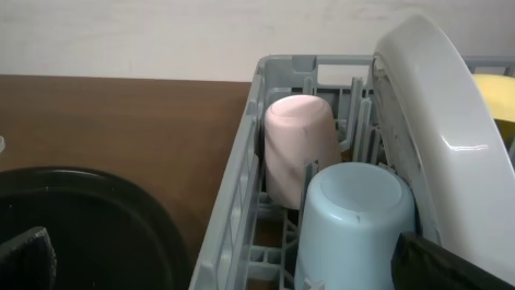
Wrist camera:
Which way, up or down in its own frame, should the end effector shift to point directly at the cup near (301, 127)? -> down
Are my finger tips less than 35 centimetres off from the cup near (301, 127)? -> yes
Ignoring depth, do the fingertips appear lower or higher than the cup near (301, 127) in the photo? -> lower
